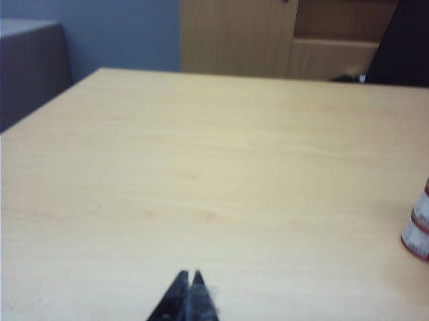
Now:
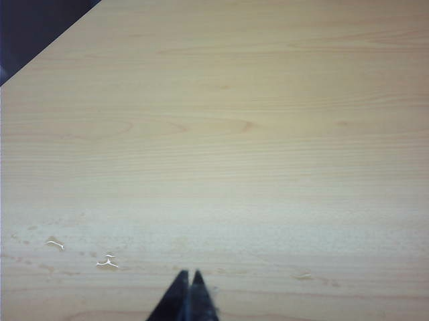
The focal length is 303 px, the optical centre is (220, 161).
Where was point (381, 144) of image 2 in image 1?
[323, 243]
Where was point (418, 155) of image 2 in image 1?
[353, 257]
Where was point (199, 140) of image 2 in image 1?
[165, 227]
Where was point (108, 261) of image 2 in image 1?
out of view
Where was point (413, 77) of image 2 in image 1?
[350, 184]
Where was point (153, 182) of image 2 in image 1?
[117, 268]
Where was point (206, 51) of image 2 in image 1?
[178, 140]
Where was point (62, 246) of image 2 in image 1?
out of view
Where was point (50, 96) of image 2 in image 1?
[22, 169]
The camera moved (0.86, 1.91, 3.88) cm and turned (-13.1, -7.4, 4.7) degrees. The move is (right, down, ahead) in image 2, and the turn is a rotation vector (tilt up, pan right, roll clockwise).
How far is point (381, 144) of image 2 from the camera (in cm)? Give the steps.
In image 1: (323, 243)
Lens distortion: small
Corrected for the turn = (323, 243) rotated by (13.1, 7.4, -4.7) degrees = (369, 164)
Shift in y = 164 − 144 = 20 px
Pixels from centre = 164 − 161 = 3 px
Depth = (focal length × move down − pixels from centre × move ahead) ÷ shift = (303 × 1.91 − 3 × 3.88) ÷ 20 = (578.73 − 11.64) ÷ 20 = 567.09 ÷ 20 = 28.4 cm
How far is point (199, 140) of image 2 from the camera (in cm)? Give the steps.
In image 1: (165, 227)
Lens distortion: small
Corrected for the turn = (165, 227) rotated by (13.1, 7.4, -4.7) degrees = (208, 159)
Shift in y = 159 − 140 = 19 px
Pixels from centre = 159 − 161 = -2 px
Depth = (focal length × move down − pixels from centre × move ahead) ÷ shift = (303 × 1.91 − (-2) × 3.88) ÷ 19 = (578.73 − (-7.76)) ÷ 19 = 586.49 ÷ 19 = 30.9 cm
